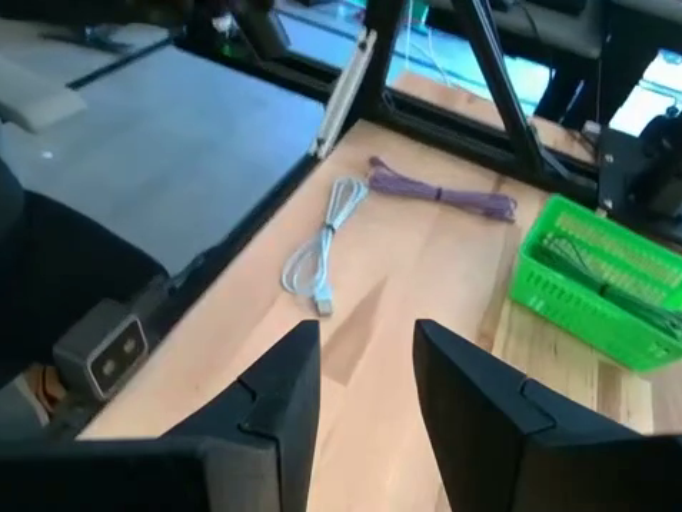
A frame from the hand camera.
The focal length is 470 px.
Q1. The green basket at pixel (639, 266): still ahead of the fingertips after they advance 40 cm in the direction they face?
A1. No.

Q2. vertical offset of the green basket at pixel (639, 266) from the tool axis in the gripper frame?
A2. The up/down move of the end effector in its own frame that lines it up with the green basket at pixel (639, 266) is 10.4 cm down.

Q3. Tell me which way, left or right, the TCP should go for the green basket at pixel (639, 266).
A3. To grasp the green basket at pixel (639, 266), the jaws have to slide right.

